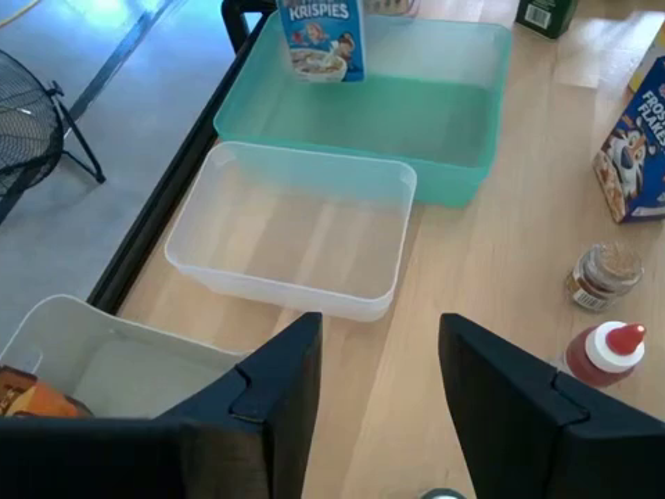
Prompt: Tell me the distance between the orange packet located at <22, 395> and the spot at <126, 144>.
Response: 160.9 centimeters

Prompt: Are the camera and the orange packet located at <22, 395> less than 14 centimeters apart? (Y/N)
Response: N

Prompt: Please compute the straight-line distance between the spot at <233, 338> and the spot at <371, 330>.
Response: 11.8 centimeters

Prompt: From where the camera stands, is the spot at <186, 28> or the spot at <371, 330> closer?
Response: the spot at <371, 330>

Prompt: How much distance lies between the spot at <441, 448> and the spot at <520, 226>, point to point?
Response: 20.6 centimeters

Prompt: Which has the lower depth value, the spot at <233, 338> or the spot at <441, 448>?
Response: the spot at <441, 448>

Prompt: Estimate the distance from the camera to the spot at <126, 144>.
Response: 170.1 centimeters

